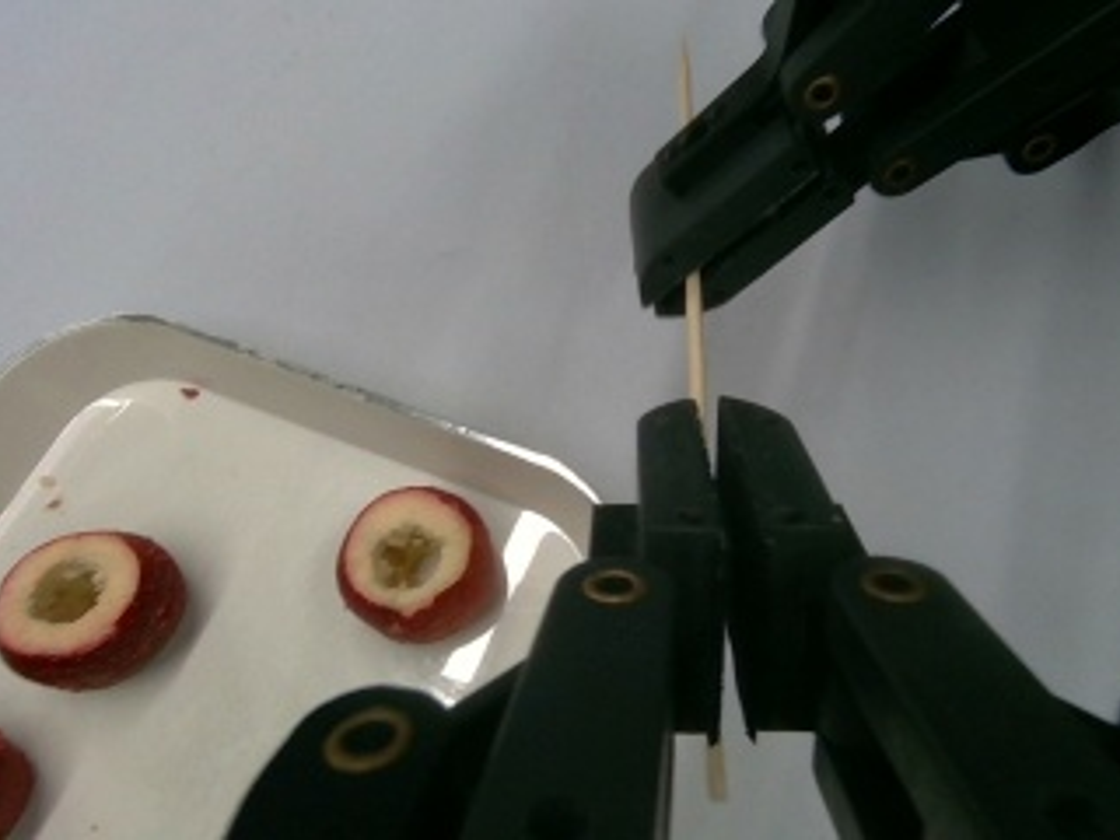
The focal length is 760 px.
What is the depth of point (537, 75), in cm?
22.7
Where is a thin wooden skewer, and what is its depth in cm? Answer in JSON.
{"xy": [694, 306], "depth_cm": 14.1}
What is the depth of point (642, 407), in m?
0.185
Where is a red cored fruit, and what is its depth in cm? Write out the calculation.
Position in the image: (92, 593)
Opposite edges: (89, 533), (89, 687)
Size in pixels = 687 − 533 = 154 px
True size ≈ 2.9 cm
Depth = focal length × true size / size in pixels = 760 × 2.9 / 154 = 14.3 cm
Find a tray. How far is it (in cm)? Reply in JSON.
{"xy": [148, 432], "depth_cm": 17.9}
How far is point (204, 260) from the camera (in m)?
0.201
